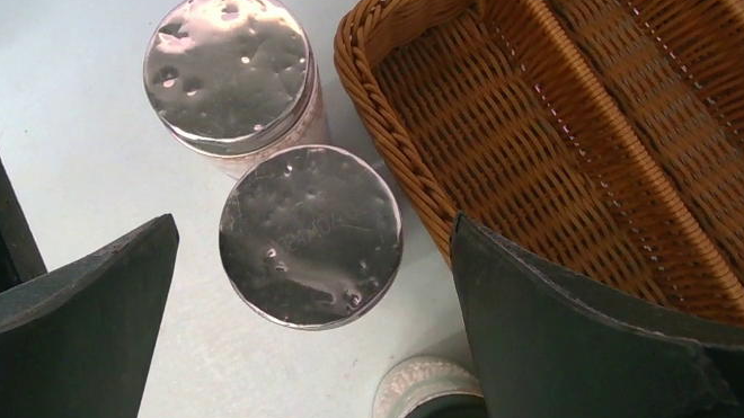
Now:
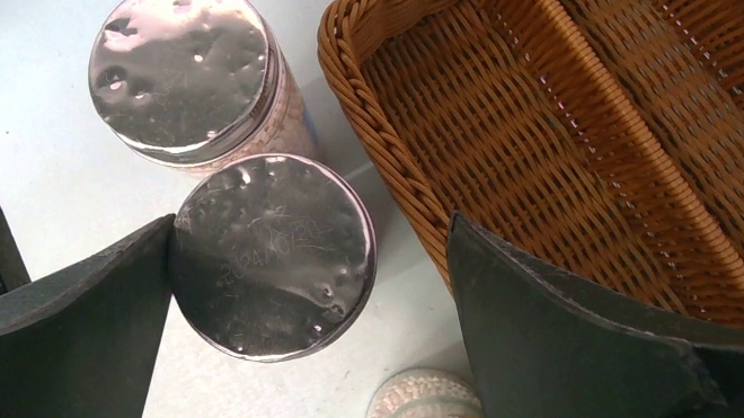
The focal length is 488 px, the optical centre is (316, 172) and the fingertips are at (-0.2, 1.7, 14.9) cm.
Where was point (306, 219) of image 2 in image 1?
[344, 203]
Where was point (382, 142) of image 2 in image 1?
[394, 142]
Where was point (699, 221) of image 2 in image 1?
[679, 216]
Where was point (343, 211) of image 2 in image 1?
[377, 196]
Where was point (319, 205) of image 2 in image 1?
[356, 191]
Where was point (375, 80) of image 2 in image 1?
[383, 86]
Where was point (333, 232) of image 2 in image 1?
[368, 214]
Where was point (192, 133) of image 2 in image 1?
[240, 126]
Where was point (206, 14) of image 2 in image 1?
[252, 20]
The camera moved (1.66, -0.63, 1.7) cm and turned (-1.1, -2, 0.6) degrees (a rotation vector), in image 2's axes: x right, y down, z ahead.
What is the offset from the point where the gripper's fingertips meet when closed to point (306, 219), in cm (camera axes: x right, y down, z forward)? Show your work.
Same point in image 1: (344, 203)
Lens distortion: small
With the camera's turn undone = (344, 203) rotated by (1.1, 2, -0.6) degrees = (361, 193)
Parallax in x = 361 - 306 = 55 px
Pixels from centre = 361 - 316 = 45 px
Depth = (focal length * move right - pixels from centre * move ahead) / parallax = (488 * 1.66 - 45 * 1.7) / 55 = (810.08 - 76.5) / 55 = 733.58 / 55 = 13.3 cm
Right of the camera = (x - centre x) * depth / focal length = (306 - 316) * 13.3 / 488 = -0.3 cm
Down from the camera = (y - centre y) * depth / focal length = (219 - 172) * 13.3 / 488 = 1.3 cm
From the fingertips = (right, down, depth) - fingertips = (-0.3, 1.3, 13.3) - (-0.2, 1.7, 14.9) = (-0.1, -0.4, -1.6) cm
Between the fingers? maybe
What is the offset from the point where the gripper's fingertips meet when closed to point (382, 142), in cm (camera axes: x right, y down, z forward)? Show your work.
Same point in image 1: (394, 142)
Lens distortion: small
With the camera's turn undone = (394, 142) rotated by (1.1, 2, -0.6) degrees = (411, 131)
Parallax in x = 411 - 382 = 29 px
Pixels from centre = 411 - 316 = 95 px
Depth = (focal length * move right - pixels from centre * move ahead) / parallax = (488 * 1.66 - 95 * 1.7) / 29 = (810.08 - 161.5) / 29 = 648.58 / 29 = 22.4 cm
Right of the camera = (x - centre x) * depth / focal length = (382 - 316) * 22.4 / 488 = 3.0 cm
Down from the camera = (y - centre y) * depth / focal length = (142 - 172) * 22.4 / 488 = -1.4 cm
From the fingertips = (right, down, depth) - fingertips = (3.0, -1.4, 22.4) - (-0.2, 1.7, 14.9) = (3.2, -3.1, 7.5) cm
Between the fingers? no
